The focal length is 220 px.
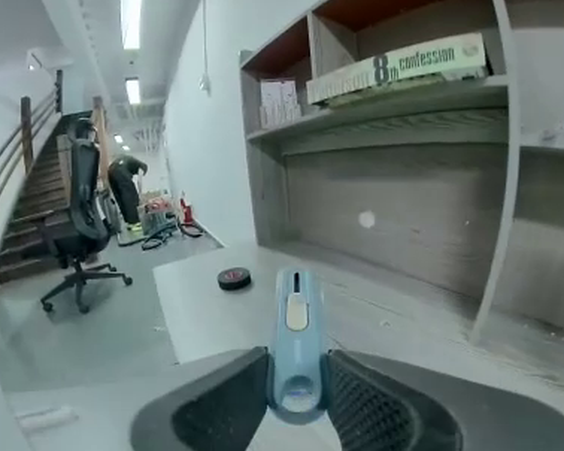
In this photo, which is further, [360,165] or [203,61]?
[203,61]

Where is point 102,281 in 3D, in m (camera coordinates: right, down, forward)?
(-1.464, 0.432, 1.550)

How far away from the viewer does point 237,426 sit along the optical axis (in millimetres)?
75

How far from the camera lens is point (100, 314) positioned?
1.12 m

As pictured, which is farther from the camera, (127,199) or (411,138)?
(127,199)

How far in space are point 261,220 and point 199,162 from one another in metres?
1.58

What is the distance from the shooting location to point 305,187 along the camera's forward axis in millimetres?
680

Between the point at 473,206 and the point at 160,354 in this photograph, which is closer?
the point at 473,206

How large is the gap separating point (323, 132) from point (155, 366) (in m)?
1.03

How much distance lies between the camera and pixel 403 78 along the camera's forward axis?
218 mm

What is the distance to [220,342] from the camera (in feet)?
1.04

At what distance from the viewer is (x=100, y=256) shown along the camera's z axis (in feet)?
7.12

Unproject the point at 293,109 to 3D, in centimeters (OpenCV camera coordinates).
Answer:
(2.6, -30.1, 55.6)

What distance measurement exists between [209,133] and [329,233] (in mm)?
1365

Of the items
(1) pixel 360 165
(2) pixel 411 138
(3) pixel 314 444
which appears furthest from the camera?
(1) pixel 360 165

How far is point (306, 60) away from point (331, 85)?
1.087 feet

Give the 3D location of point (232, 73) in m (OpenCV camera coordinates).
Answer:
(-0.277, -0.815, 1.094)

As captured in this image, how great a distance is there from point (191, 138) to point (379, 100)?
2210mm

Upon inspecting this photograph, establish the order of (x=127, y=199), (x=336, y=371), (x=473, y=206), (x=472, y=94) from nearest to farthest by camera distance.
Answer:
(x=336, y=371), (x=472, y=94), (x=473, y=206), (x=127, y=199)

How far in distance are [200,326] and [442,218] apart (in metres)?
0.48

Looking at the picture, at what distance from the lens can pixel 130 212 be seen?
9.767 feet

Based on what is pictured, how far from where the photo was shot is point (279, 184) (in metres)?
0.73

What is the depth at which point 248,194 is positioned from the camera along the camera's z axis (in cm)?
120.3
